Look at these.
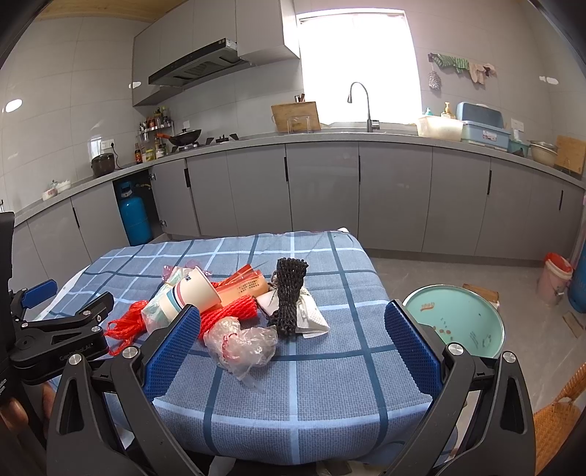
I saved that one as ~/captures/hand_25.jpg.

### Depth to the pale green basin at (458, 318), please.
Approximately 372 millimetres

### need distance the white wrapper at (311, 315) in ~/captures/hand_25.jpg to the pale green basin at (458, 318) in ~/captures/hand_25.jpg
Approximately 346 millimetres

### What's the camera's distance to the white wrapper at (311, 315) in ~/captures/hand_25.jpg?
Approximately 322 millimetres

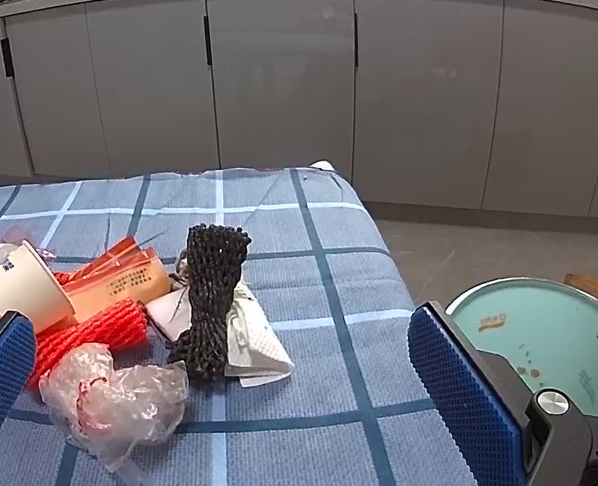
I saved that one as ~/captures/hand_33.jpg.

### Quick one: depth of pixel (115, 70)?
Approximately 1309 millimetres

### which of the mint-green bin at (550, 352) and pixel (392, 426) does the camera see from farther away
The mint-green bin at (550, 352)

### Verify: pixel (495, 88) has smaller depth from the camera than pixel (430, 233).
Yep

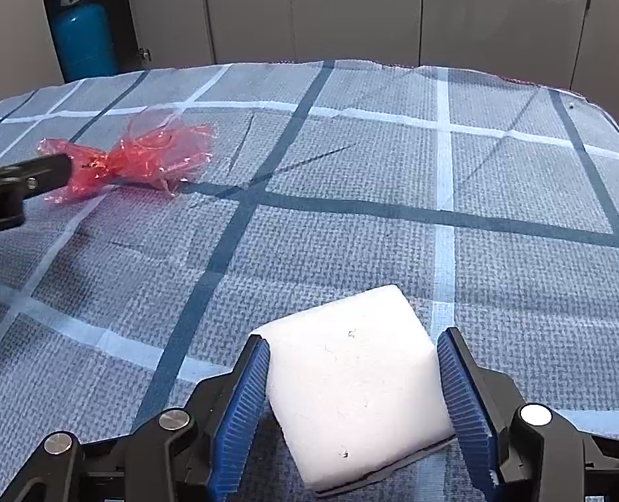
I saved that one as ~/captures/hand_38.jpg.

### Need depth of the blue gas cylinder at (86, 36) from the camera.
Approximately 1369 millimetres

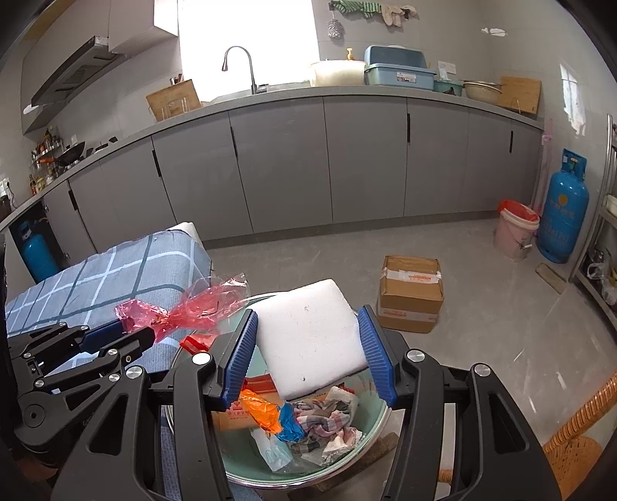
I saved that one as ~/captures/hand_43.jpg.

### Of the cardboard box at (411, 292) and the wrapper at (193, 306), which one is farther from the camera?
The cardboard box

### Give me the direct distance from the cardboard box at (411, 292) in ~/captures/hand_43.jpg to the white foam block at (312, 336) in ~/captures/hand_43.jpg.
Approximately 653 millimetres

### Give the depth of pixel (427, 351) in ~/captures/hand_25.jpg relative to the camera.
Approximately 67 millimetres

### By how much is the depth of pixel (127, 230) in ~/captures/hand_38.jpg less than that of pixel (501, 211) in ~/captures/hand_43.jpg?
696 millimetres

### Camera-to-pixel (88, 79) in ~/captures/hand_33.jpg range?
Approximately 1341 millimetres

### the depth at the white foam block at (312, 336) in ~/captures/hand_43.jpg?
Approximately 114 millimetres

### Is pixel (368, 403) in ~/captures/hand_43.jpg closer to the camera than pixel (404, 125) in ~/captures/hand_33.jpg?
Yep

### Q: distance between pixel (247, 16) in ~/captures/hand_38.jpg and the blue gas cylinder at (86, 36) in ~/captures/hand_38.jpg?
Approximately 764 millimetres

